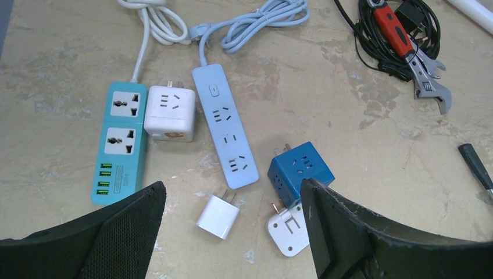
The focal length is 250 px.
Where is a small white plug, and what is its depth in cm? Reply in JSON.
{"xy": [170, 108], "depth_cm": 30.4}
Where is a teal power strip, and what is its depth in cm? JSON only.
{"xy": [118, 170], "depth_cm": 30.2}
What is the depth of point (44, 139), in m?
0.32
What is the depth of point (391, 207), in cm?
38.9
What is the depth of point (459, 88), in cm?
47.4
